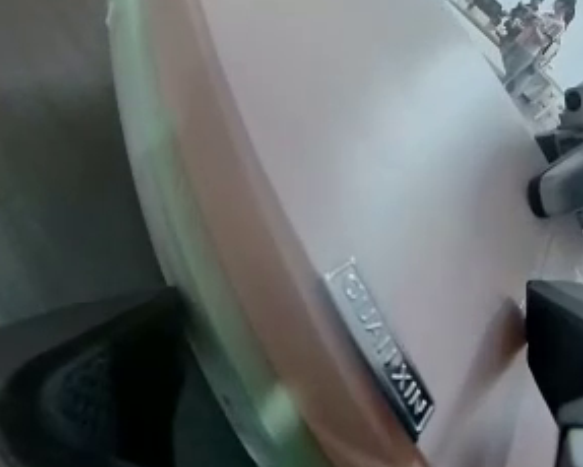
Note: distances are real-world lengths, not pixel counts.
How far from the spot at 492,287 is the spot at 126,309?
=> 6 inches.
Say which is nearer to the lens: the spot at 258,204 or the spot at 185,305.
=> The spot at 258,204.
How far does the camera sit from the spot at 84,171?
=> 6 inches.
